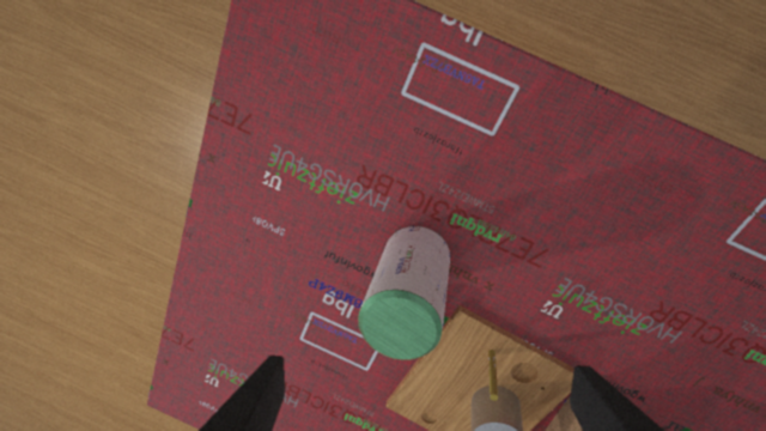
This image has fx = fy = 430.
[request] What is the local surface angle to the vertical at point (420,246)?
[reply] ~0 degrees
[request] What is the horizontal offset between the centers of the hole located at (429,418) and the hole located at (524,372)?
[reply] ~13.1 cm
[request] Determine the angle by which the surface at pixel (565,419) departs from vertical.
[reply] ~0 degrees
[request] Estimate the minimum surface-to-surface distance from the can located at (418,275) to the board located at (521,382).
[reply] ~4.0 cm
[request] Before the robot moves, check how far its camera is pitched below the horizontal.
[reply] ~64 degrees
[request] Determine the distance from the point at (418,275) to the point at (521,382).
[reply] ~21.9 cm
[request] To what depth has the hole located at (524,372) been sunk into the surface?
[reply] ~0.7 cm
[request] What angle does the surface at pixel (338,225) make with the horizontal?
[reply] ~0 degrees
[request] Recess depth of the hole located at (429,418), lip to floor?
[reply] ~0.4 cm
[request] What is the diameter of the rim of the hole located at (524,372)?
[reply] ~2.8 cm
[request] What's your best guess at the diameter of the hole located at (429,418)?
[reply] ~1.8 cm
